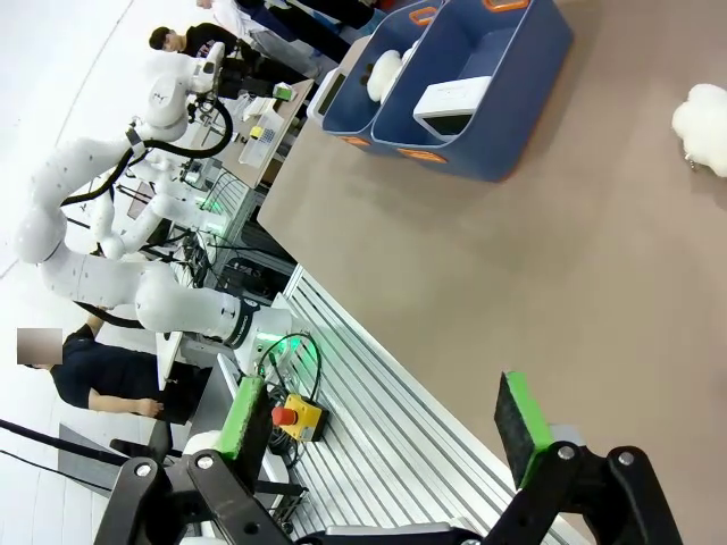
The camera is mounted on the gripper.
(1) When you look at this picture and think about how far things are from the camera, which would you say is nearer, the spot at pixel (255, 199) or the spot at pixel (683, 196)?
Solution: It looks like the spot at pixel (683, 196) is nearer.
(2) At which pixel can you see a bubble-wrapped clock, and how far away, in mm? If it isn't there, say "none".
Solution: none
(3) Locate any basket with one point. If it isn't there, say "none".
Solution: (477, 153)
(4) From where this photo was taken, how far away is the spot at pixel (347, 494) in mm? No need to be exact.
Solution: The spot at pixel (347, 494) sits about 674 mm away.
